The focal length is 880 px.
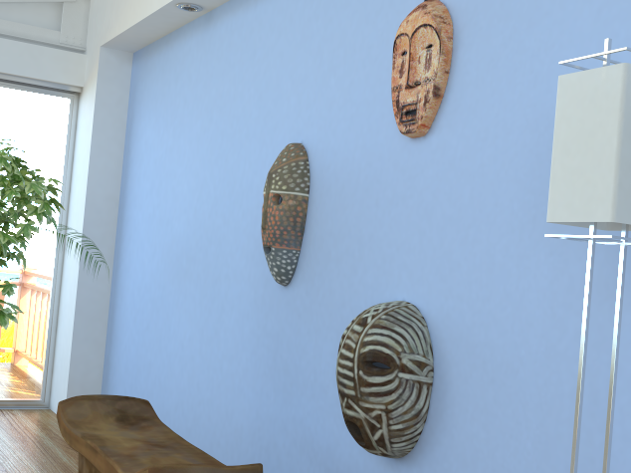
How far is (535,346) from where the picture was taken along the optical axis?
2129 millimetres

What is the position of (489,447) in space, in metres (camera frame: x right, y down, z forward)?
(0.44, 0.54, 2.24)

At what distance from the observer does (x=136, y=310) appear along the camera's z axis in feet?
15.8

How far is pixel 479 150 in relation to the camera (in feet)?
7.84

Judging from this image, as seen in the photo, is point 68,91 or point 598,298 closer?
point 598,298

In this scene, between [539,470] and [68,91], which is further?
[68,91]

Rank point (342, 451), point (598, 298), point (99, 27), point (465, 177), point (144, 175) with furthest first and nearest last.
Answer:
point (99, 27) → point (144, 175) → point (342, 451) → point (465, 177) → point (598, 298)

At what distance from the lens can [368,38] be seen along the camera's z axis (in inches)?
116

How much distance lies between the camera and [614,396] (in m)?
1.76

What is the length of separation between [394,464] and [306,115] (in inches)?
53.3

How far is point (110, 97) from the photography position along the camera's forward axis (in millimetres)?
5268

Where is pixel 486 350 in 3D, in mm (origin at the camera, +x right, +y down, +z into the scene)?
(444, 295, 2287)

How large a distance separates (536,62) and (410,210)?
62cm

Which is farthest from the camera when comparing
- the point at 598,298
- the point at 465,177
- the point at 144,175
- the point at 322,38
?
the point at 144,175

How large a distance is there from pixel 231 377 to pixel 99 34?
2.59 metres

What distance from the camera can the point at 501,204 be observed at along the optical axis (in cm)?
229

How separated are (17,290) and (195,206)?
1.82 metres

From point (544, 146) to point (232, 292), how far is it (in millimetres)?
1867

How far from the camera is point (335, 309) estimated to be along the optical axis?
297 centimetres

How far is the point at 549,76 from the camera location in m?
2.18

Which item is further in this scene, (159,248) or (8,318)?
(159,248)

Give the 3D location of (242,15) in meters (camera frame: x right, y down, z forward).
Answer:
(-0.32, -0.98, 3.92)

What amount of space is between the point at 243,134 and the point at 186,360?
43.4 inches
